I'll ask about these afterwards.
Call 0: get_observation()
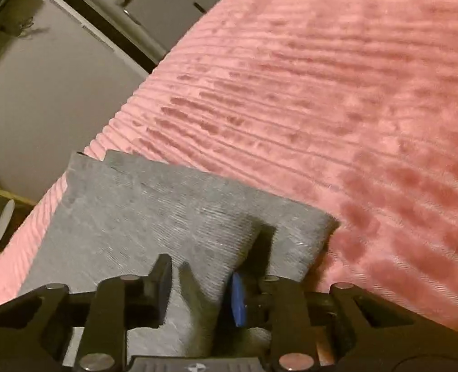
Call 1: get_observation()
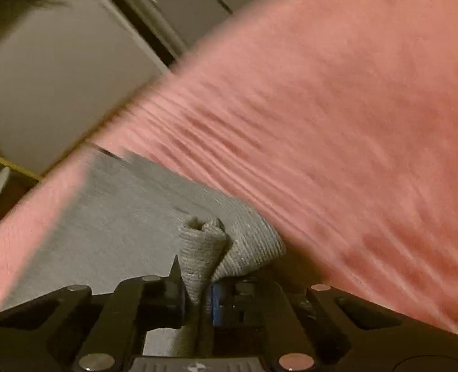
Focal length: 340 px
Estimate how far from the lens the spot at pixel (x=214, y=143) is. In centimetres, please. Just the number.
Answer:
29
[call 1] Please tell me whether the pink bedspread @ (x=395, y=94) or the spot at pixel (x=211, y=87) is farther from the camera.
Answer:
spot at pixel (x=211, y=87)
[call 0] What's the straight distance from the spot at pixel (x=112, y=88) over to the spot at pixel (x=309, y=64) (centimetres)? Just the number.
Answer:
167
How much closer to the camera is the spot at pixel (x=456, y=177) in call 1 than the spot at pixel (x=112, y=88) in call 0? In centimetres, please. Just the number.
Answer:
153
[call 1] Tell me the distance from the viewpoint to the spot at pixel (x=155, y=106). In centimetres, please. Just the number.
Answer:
40
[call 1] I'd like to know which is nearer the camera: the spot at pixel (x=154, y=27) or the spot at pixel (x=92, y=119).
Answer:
spot at pixel (x=154, y=27)
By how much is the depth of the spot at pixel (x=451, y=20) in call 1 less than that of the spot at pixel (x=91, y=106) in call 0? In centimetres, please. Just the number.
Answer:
148
